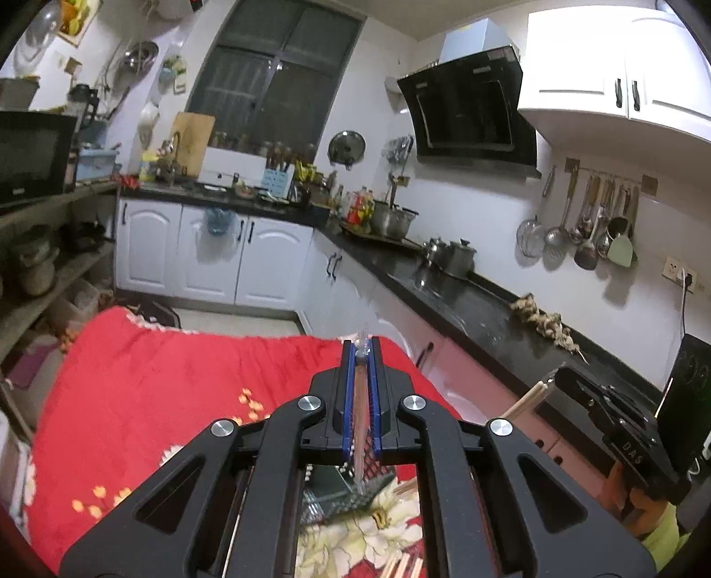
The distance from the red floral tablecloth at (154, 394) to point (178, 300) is 1.42 m.
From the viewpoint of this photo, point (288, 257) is 1.69 m away.
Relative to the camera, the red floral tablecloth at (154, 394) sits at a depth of 0.35 m.
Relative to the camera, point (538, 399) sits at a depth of 0.17 m.
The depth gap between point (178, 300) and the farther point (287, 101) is 0.31 m.
